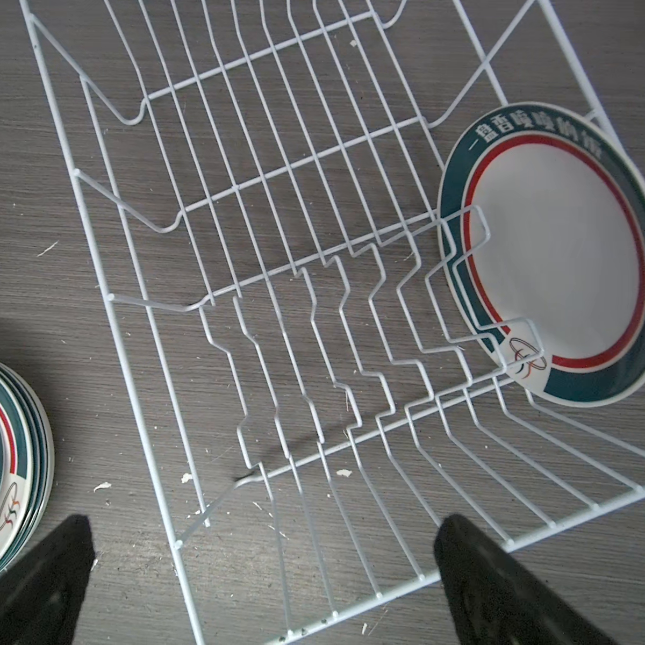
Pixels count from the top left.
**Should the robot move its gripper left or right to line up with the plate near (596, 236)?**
Right.

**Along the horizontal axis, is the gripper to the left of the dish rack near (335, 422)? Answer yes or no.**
Yes.

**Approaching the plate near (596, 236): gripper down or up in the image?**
Up.

